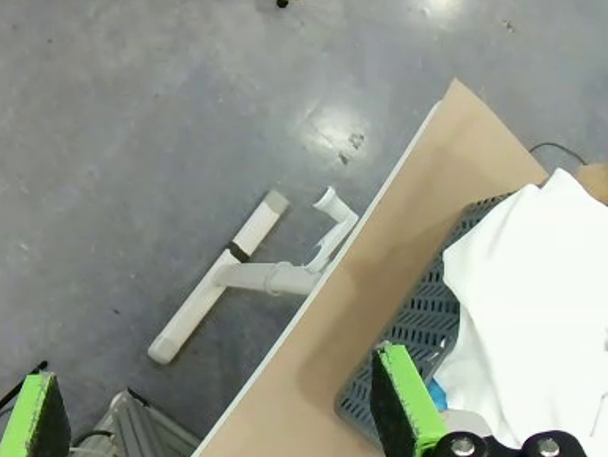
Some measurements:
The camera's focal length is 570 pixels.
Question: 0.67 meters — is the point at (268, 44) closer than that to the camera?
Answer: No

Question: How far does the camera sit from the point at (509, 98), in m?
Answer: 1.812 meters

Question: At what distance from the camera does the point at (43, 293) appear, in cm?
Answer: 124.6 centimeters

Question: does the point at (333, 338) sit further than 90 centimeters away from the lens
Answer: No

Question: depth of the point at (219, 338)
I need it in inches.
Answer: 55.2 inches

